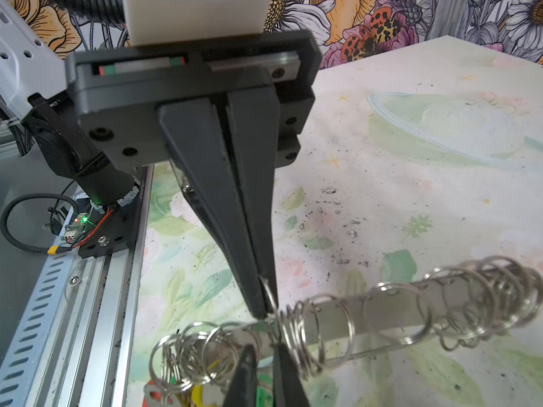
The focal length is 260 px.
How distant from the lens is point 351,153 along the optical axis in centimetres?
38.2

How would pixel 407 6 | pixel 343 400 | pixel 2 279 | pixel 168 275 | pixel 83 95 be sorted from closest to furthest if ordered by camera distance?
pixel 83 95
pixel 343 400
pixel 168 275
pixel 2 279
pixel 407 6

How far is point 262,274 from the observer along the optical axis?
9.9 cm

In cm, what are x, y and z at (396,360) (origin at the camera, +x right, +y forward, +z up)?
(9.7, 19.9, -11.4)

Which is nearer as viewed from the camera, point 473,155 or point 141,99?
point 141,99

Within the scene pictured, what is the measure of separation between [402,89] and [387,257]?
1.187ft

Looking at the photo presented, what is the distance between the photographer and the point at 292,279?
25.8 cm

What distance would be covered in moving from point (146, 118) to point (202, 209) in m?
0.049

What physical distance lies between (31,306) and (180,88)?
33.7 cm

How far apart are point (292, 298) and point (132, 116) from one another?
0.203 metres

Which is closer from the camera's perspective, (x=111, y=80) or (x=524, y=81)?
(x=111, y=80)

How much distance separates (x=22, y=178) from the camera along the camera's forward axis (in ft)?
1.554

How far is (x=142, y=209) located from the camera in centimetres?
36.5

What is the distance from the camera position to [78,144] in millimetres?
273

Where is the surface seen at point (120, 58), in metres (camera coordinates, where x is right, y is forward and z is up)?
(-0.055, 0.094, 0.049)

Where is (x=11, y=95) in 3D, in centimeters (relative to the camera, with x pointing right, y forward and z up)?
(-25.6, 24.8, 10.0)

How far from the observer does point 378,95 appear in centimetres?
49.0

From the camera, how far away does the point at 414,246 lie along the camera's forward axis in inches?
10.44

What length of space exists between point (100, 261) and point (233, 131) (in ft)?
0.997

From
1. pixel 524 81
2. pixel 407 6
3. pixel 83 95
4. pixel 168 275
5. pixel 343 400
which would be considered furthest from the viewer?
pixel 407 6

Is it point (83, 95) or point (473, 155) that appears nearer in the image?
point (83, 95)

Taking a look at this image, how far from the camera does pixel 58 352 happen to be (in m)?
0.240

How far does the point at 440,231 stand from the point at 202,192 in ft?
0.892
